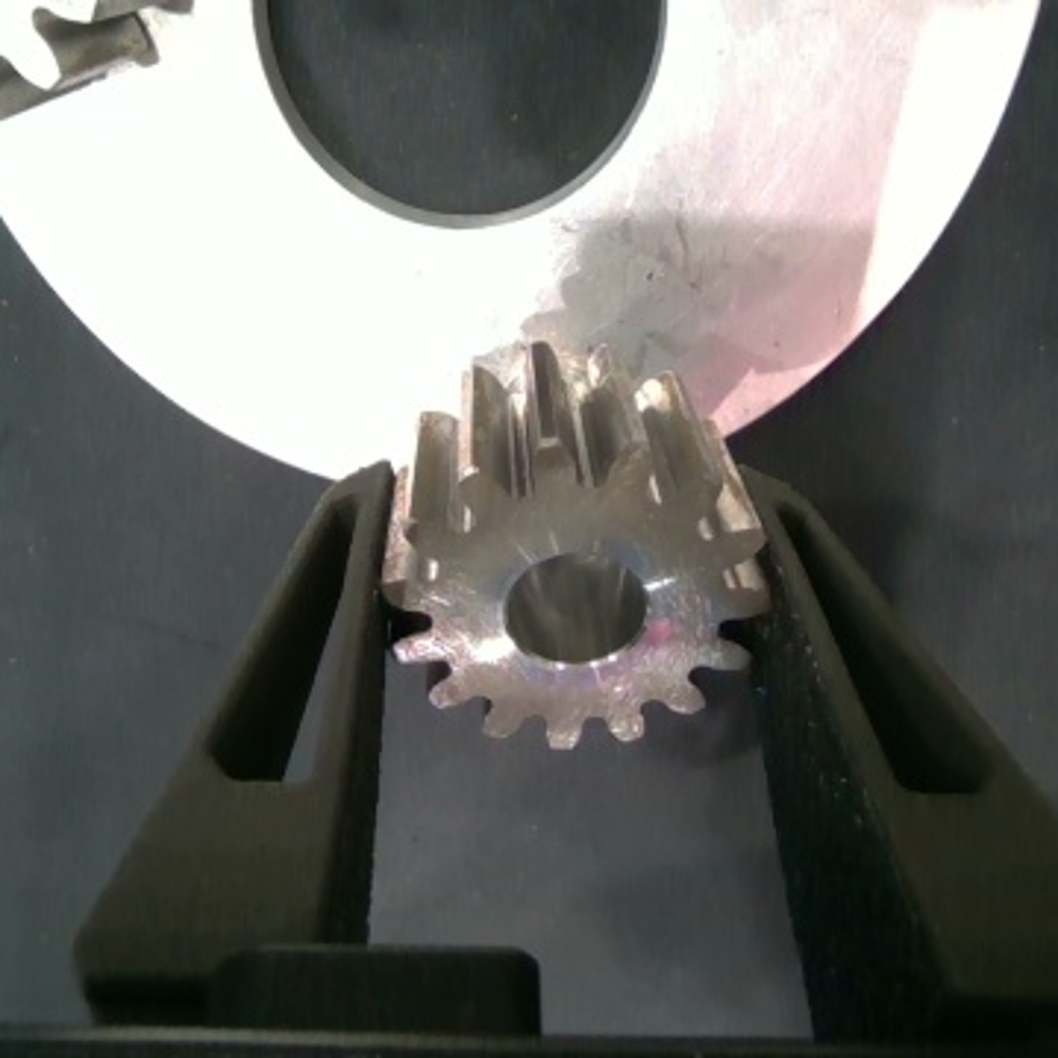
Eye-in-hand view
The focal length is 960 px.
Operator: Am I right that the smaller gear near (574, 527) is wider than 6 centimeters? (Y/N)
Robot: N
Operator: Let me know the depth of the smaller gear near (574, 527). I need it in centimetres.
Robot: Around 9.9 centimeters.
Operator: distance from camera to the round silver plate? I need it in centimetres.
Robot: 14.0 centimeters or so.
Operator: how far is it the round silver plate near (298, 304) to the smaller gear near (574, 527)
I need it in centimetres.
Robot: My estimate is 6.3 centimeters.
